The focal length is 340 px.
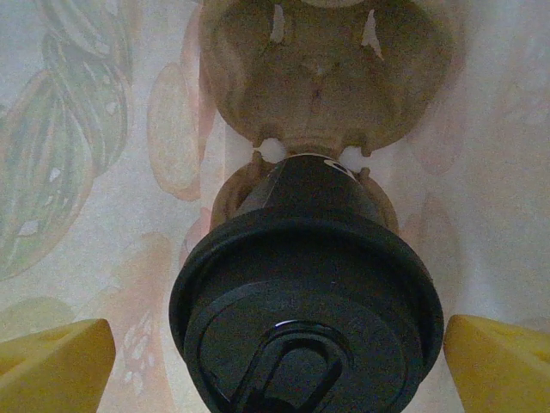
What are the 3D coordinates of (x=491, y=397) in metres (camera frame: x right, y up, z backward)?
(0.049, -0.043, -0.076)

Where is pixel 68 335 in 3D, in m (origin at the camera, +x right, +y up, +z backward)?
(-0.050, -0.031, -0.080)

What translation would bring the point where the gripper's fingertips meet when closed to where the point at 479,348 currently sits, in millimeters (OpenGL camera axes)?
(48, 2, 13)

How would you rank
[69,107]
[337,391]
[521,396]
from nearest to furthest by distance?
[521,396] → [337,391] → [69,107]

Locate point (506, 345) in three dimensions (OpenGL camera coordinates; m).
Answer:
(0.050, -0.030, -0.071)

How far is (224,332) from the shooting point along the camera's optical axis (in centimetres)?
8.6

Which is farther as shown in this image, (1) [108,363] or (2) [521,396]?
(1) [108,363]

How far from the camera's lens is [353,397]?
9.0cm

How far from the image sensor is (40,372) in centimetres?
6.7

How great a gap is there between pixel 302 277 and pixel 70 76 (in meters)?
0.204

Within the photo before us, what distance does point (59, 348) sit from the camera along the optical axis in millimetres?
74

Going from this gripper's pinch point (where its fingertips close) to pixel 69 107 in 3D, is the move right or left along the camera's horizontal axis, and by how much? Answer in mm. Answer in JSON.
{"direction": "left", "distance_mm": 130}

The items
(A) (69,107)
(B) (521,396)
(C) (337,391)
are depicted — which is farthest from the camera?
(A) (69,107)

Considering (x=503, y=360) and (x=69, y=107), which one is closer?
(x=503, y=360)

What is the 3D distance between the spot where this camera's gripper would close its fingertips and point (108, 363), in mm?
49

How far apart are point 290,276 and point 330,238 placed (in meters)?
0.018

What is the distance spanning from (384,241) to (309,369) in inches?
1.53

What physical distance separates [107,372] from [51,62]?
0.627ft

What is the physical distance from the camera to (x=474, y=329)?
0.081 metres

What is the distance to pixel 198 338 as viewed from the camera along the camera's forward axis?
0.281 ft

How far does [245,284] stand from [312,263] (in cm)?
1.7

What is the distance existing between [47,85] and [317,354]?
8.68 inches

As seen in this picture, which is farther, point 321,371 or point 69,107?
point 69,107

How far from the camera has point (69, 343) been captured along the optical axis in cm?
7.6

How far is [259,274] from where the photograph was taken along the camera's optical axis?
81 millimetres

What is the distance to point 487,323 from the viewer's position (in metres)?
0.084
